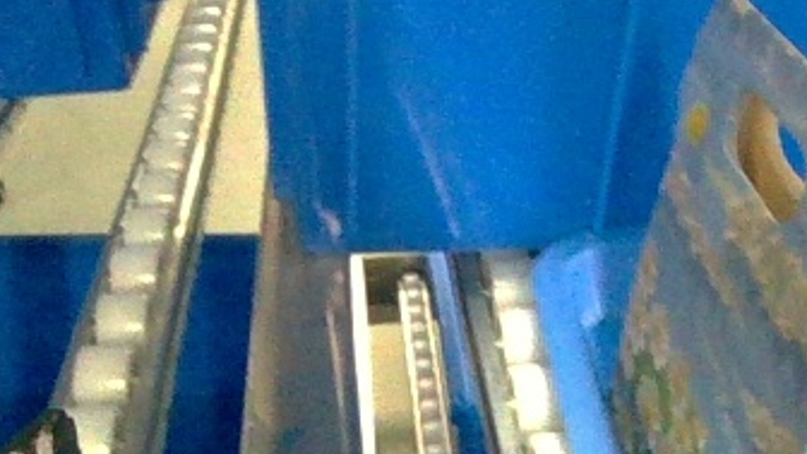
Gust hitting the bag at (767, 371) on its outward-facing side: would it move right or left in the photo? left
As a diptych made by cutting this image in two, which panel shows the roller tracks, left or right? left
